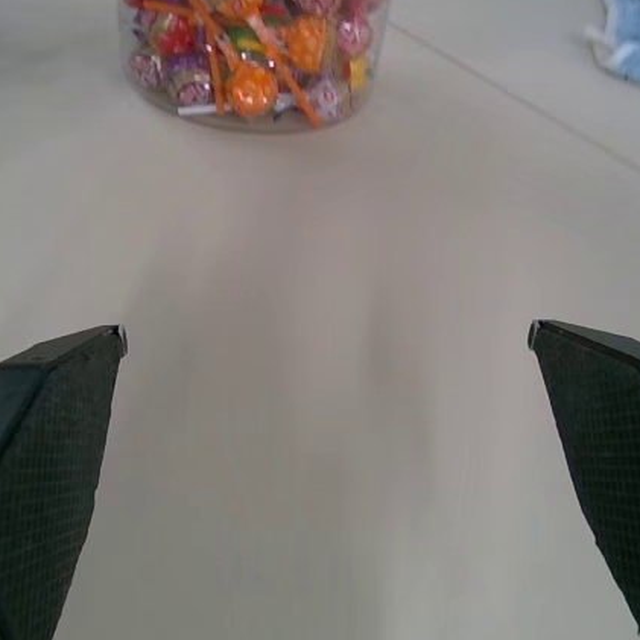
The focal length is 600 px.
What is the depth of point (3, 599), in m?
0.061
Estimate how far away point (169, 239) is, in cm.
20.8
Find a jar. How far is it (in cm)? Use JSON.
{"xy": [257, 38], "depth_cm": 24.5}
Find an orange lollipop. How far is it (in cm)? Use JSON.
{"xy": [254, 90], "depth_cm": 25.8}
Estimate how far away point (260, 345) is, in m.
0.178
